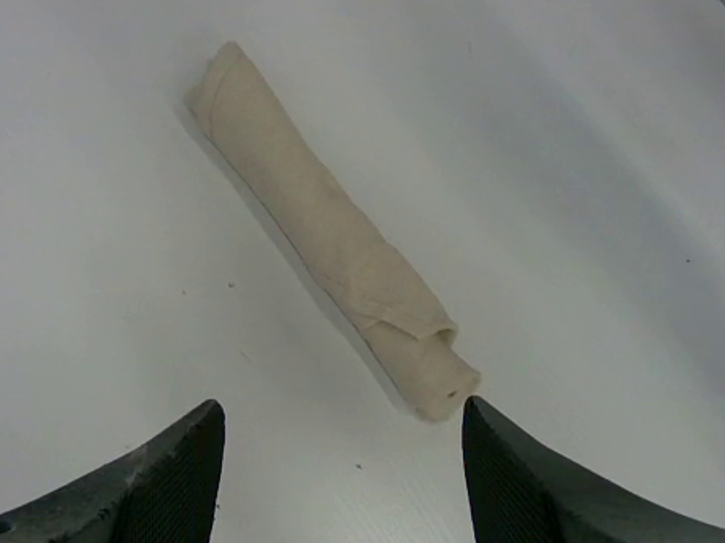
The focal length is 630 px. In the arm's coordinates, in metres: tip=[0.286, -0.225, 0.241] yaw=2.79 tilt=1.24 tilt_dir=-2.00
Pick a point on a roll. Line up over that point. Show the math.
Roll: pixel (387, 301)
Where the gripper would land: (254, 496)
Gap right in the picture ≈ 0.072 m
Gap up in the picture ≈ 0.114 m
Picture right, in the arm's axes = (cos(yaw), sin(yaw)) = (cos(2.79), sin(2.79)) = (-0.939, 0.344)
Picture up, in the arm's axes = (-sin(yaw), cos(yaw)) = (-0.344, -0.939)
Move = gap right · picture right + gap up · picture up = 0.072 · (-0.939, 0.344) + 0.114 · (-0.344, -0.939) = (-0.107, -0.082) m
Target = tip + move = (0.286, -0.225) + (-0.107, -0.082) = (0.179, -0.307) m
Length of the move = √((-0.107)² + (-0.082)²) = 0.135 m
Already lined up (within 0.02 m)? 0.135 ≥ 0.02, so no
